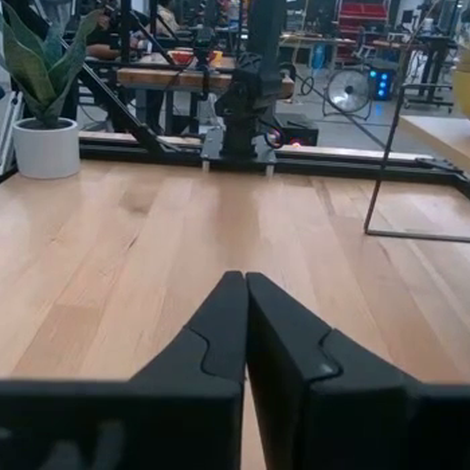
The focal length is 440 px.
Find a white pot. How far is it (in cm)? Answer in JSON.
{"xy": [47, 147], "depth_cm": 64.8}
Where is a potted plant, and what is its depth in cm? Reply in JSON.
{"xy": [44, 67], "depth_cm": 60.4}
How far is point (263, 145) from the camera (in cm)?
77.8
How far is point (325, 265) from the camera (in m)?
0.499
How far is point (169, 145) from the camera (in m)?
0.778
